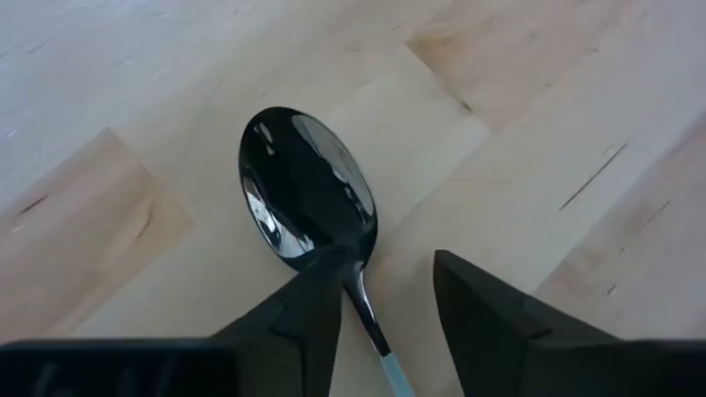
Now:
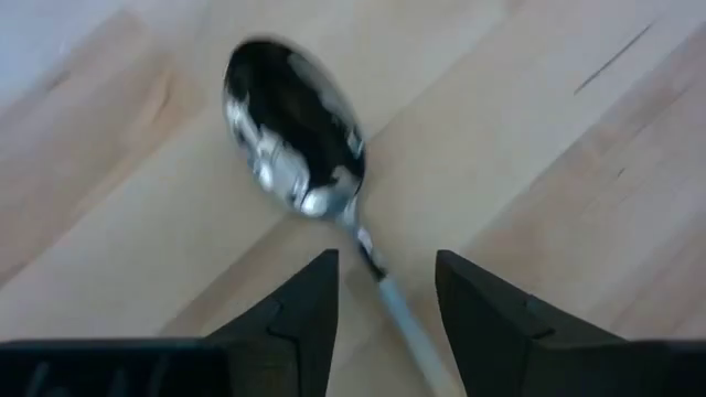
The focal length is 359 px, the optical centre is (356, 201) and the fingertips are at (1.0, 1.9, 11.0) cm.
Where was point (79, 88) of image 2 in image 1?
[57, 211]
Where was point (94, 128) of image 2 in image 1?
[70, 252]
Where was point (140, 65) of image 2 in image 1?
[124, 186]
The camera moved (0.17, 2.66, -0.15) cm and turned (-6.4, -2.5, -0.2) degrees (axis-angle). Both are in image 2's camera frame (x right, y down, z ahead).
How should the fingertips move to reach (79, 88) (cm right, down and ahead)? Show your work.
Same point in image 1: (57, 211)
Lens distortion: small
Corrected for the turn = (57, 211) rotated by (6.4, 2.5, 0.2) degrees = (82, 170)
Shift in y = 170 − 88 = 82 px
Pixels from centre = 170 − 201 = -31 px
Depth = (focal length × move down − pixels from centre × move ahead) / shift = (359 × 2.66 − (-31) × (-0.15)) / 82 = (954.94 − 4.65) / 82 = 950.29 / 82 = 11.6 cm
Right of the camera ≈ -9.1 cm
Down from the camera ≈ -3.7 cm
Offset = (right, down, depth) − fingertips = (-9.1, -3.7, 11.6) − (1.0, 1.9, 11.0) = (-10.1, -5.6, 0.6) cm
Between the fingers? no
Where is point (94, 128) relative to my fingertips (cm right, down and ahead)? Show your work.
Same point in image 1: (70, 252)
Lens distortion: small
Corrected for the turn = (70, 252) rotated by (6.4, 2.5, 0.2) degrees = (97, 210)
Shift in y = 210 − 128 = 82 px
Pixels from centre = 210 − 201 = 9 px
Depth = (focal length × move down − pixels from centre × move ahead) / shift = (359 × 2.66 − 9 × (-0.15)) / 82 = (954.94 − (-1.35)) / 82 = 956.29 / 82 = 11.7 cm
Right of the camera ≈ -8.7 cm
Down from the camera ≈ -2.4 cm
Offset = (right, down, depth) − fingertips = (-8.7, -2.4, 11.7) − (1.0, 1.9, 11.0) = (-9.7, -4.3, 0.7) cm
Between the fingers? no
